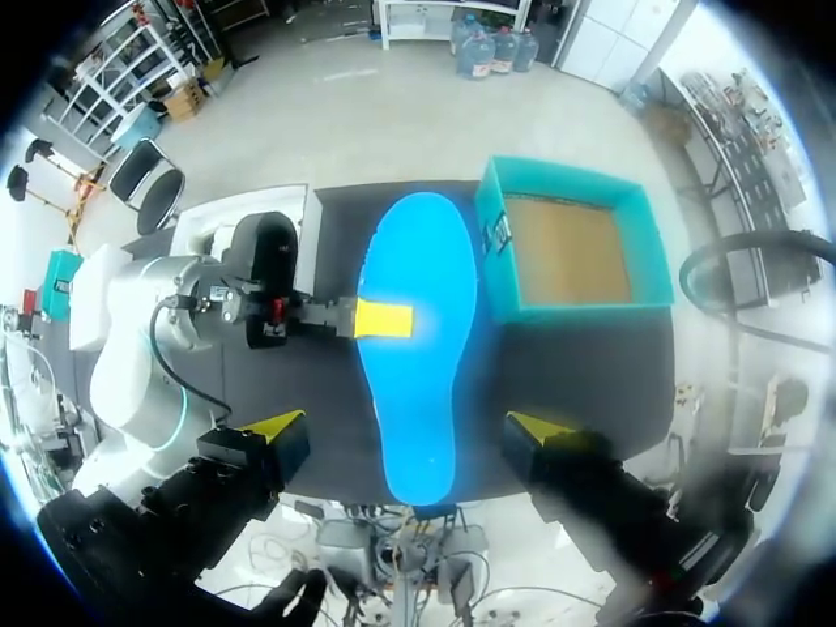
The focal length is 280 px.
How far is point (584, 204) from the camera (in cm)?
54.6
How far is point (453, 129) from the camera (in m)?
1.459
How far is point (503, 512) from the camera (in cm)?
115.5
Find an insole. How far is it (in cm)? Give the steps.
Pixel: (419, 267)
Edges: (358, 347), (462, 349)
Apparent span = √((462 - 358)² + (349 - 347)²) = 104 px
Physical span ≈ 7.6 cm
Depth = focal length × physical span / apparent span = 280 × 7.6 / 104 = 20.5 cm
